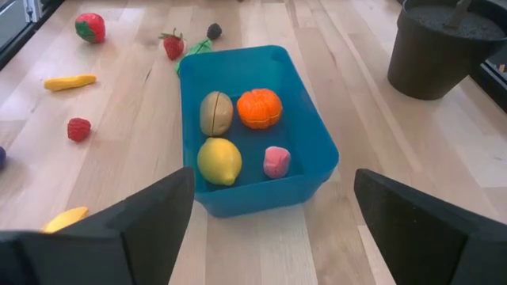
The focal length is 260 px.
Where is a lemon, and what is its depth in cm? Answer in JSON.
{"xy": [219, 155], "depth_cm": 24.4}
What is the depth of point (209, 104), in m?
0.29
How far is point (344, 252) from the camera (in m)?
0.23
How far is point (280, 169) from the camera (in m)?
0.26
